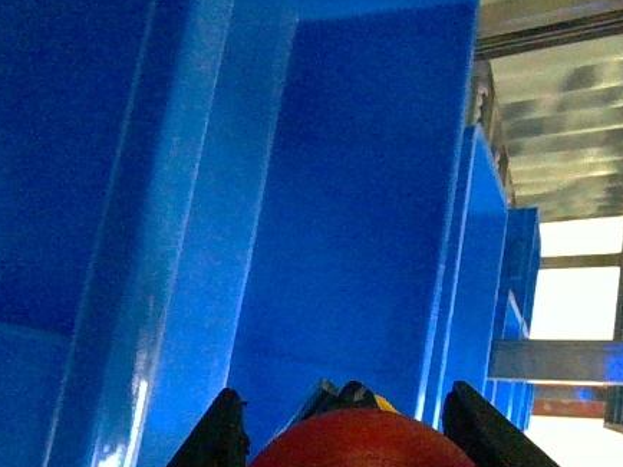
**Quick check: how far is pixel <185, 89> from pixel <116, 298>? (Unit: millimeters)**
46 millimeters

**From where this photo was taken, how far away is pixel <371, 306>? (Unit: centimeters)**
42.9 centimeters

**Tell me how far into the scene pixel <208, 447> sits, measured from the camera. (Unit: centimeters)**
7.7 centimeters

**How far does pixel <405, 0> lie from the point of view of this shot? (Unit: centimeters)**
48.0 centimeters

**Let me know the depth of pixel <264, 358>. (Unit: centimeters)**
44.0 centimeters

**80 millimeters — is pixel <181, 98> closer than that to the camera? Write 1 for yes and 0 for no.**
0

